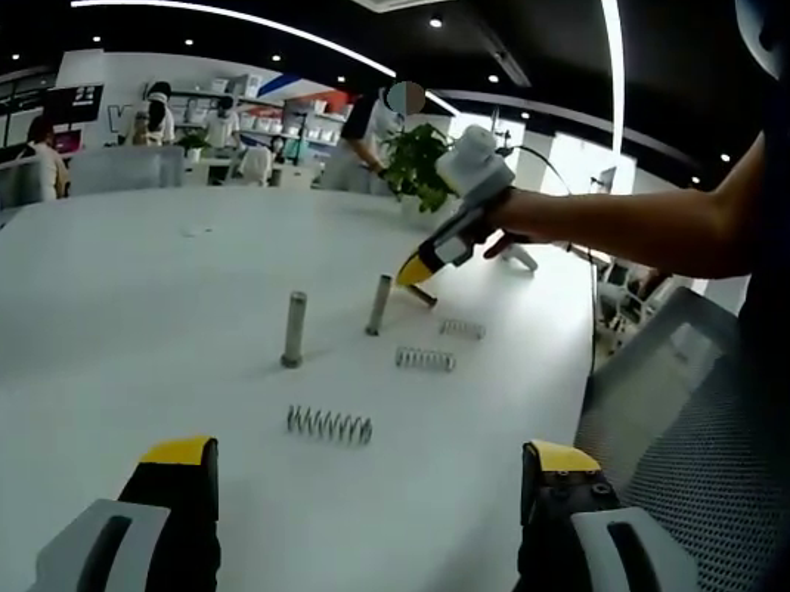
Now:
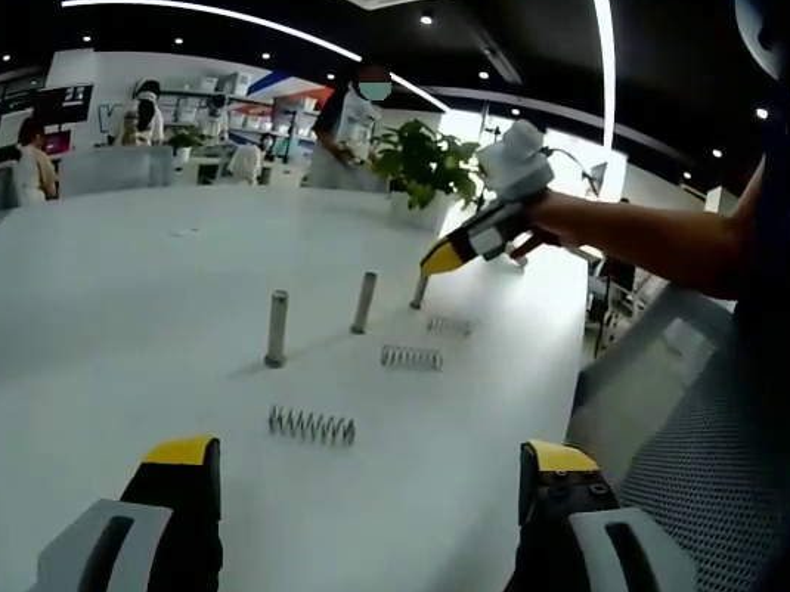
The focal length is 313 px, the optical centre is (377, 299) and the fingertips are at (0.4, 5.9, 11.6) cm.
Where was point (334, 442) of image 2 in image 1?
[351, 440]
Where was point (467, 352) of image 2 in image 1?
[478, 354]
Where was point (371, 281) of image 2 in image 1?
[386, 283]
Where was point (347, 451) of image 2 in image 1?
[362, 450]
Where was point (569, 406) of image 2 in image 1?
[577, 410]
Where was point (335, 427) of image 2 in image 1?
[352, 425]
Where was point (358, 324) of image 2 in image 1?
[372, 325]
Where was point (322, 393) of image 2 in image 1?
[338, 393]
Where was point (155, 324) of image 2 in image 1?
[168, 323]
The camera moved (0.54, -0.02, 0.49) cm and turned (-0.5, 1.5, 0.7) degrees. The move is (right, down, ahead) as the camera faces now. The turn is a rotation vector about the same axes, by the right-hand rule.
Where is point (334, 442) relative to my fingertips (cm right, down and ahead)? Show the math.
In image 1: (351, 440)
Lens distortion: small
With the camera's turn undone = (351, 440) rotated by (0.5, -1.5, -0.7) degrees = (345, 437)
Disparity in x = 345 − 334 = 11 px
Pixels from centre = 345 − 377 = -32 px
Depth = (focal length × move right − pixels from centre × move ahead) ÷ disparity = (313 × 0.54 − (-32) × 0.49) ÷ 11 = (169.02 − (-15.68)) ÷ 11 = 184.7 ÷ 11 = 16.8 cm
Right of the camera ≈ -2.5 cm
Down from the camera ≈ 8.3 cm
Offset = (right, down, depth) − fingertips = (-2.5, 8.3, 16.8) − (0.4, 5.9, 11.6) = (-2.9, 2.4, 5.2) cm
Between the fingers? no
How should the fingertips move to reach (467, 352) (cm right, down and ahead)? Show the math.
In image 1: (478, 354)
Lens distortion: small
With the camera's turn undone = (478, 354) rotated by (0.5, -1.5, -0.7) degrees = (470, 350)
Disparity in x = 470 − 467 = 3 px, too small to triangulate
Depth ≈ 30.9 cm
Right of the camera ≈ 9.3 cm
Down from the camera ≈ 5.4 cm
Offset = (right, down, depth) − fingertips = (9.3, 5.4, 30.9) − (0.4, 5.9, 11.6) = (8.9, -0.5, 19.3) cm
Between the fingers? no
